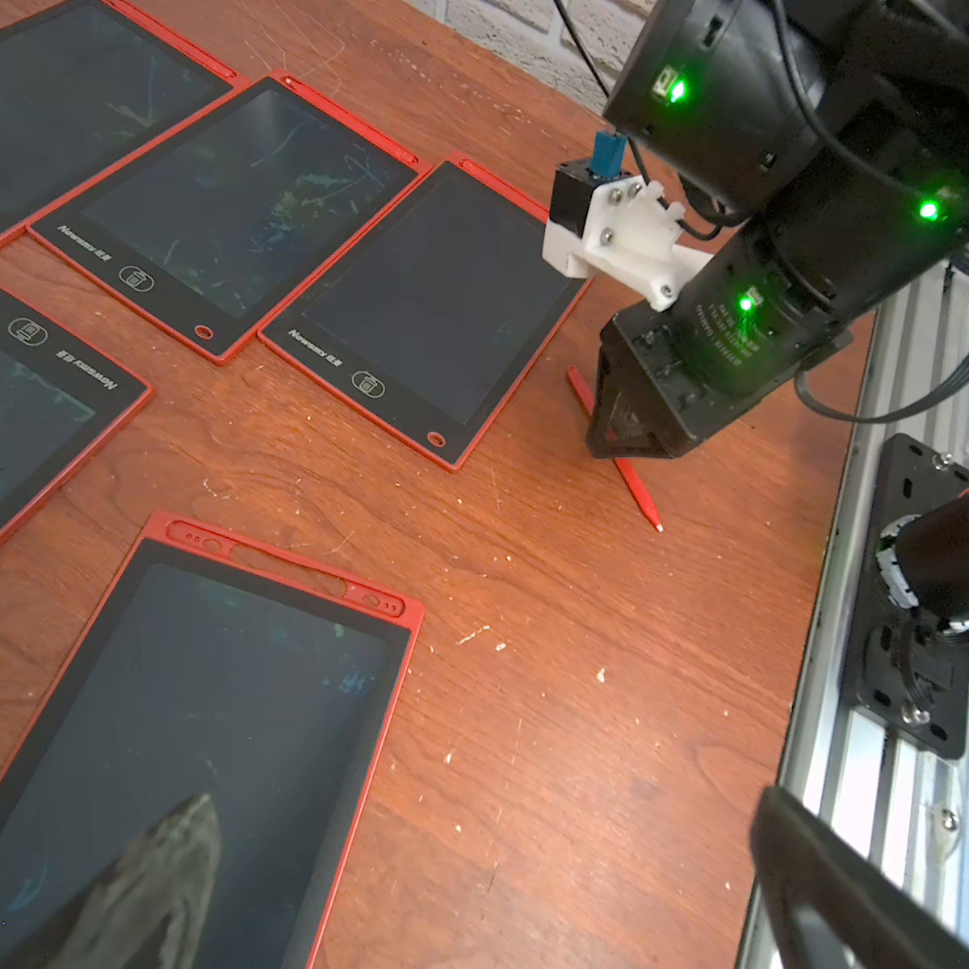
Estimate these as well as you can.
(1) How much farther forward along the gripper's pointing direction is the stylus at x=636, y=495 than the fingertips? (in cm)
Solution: I'd say 22.8 cm.
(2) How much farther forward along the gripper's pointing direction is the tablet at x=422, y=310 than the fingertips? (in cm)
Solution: I'd say 29.8 cm.
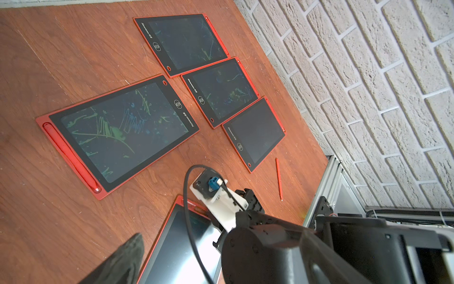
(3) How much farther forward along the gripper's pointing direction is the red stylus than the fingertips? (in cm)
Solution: I'd say 30.6 cm.
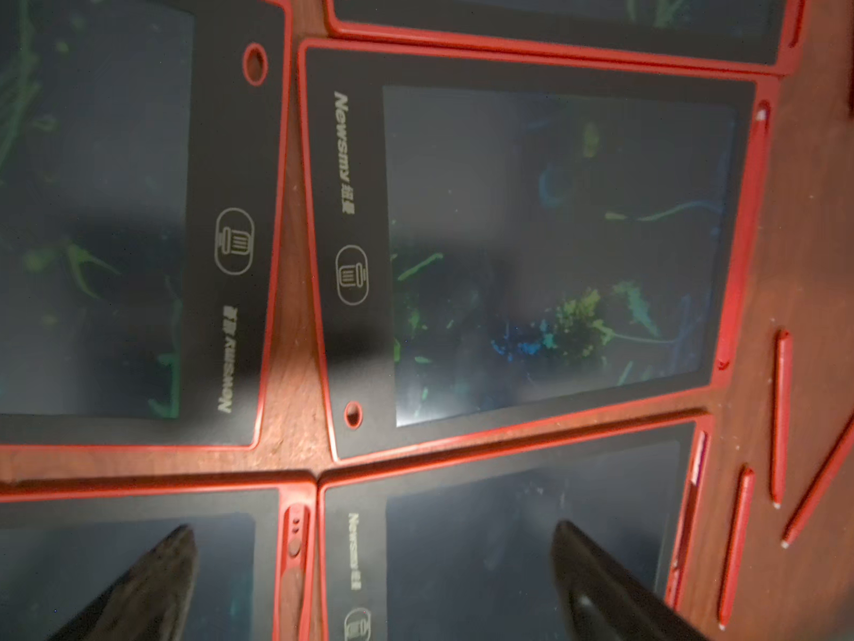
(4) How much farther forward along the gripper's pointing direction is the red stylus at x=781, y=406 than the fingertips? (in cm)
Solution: I'd say 10.7 cm.
